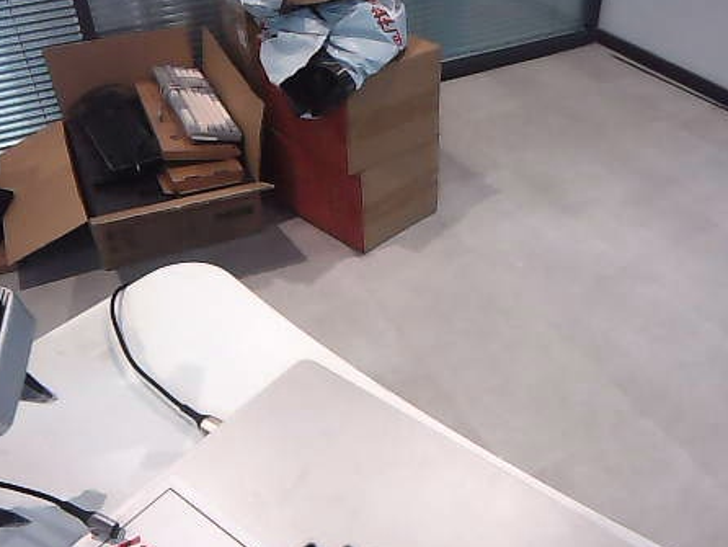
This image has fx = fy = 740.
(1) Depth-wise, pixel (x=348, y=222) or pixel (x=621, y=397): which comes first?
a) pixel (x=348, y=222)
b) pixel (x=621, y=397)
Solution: b
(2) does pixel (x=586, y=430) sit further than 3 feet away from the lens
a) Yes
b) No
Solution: a
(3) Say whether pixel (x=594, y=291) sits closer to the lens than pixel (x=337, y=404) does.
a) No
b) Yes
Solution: a
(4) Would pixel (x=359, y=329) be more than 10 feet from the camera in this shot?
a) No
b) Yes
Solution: a
